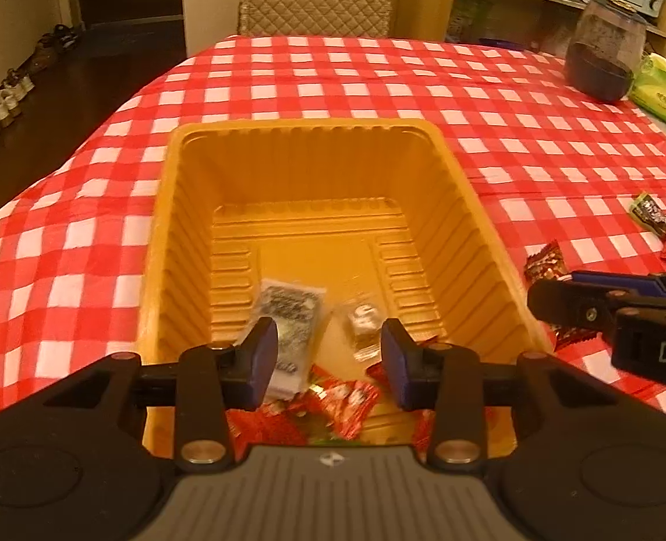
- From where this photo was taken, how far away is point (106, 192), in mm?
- 343 mm
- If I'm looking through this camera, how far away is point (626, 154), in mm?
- 481 mm
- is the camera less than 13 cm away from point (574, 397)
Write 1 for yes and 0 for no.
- 1
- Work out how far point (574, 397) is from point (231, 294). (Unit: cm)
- 25.1 cm
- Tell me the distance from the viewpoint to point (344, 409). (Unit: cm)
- 22.0 cm
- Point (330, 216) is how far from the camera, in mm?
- 354 mm
